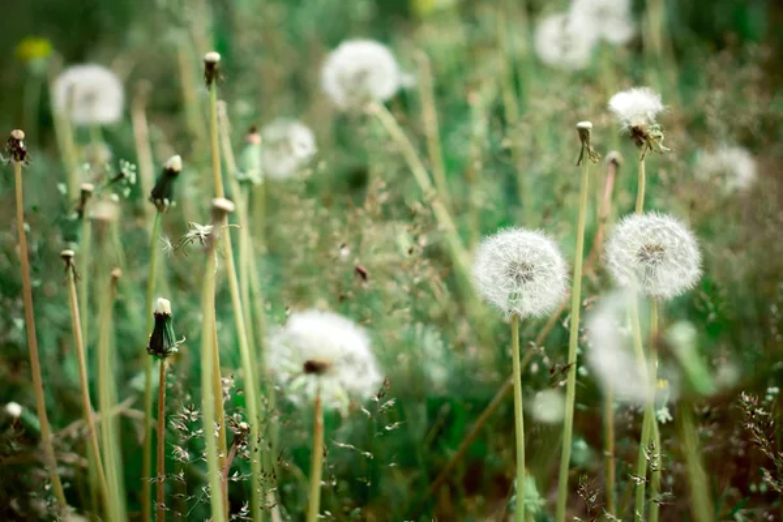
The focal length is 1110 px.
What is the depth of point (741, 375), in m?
0.56
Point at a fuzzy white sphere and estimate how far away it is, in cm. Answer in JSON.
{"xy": [325, 354], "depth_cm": 39.0}
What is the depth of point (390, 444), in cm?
56.2
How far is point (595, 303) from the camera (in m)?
0.54
